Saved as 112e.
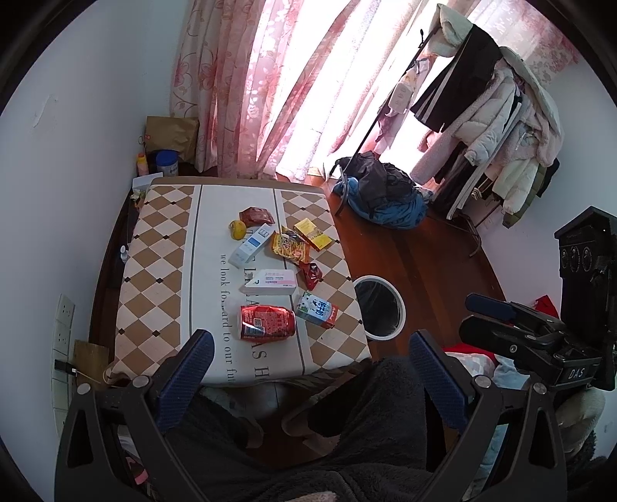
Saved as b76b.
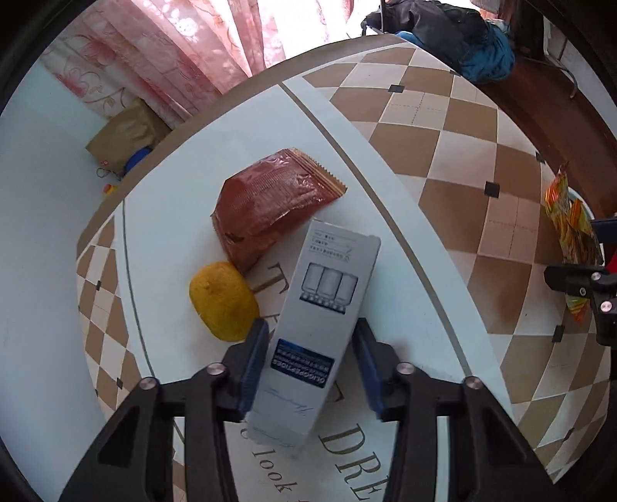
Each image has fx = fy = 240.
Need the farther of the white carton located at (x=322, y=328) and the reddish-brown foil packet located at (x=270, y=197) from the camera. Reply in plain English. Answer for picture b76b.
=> The reddish-brown foil packet, by depth.
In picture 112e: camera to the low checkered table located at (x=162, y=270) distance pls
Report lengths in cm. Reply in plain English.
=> It's 45.9 centimeters away.
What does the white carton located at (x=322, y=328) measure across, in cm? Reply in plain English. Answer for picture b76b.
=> Somewhere near 3.3 centimeters.
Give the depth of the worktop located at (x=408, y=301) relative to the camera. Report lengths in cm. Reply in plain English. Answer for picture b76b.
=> I'd say 12.6 centimeters.
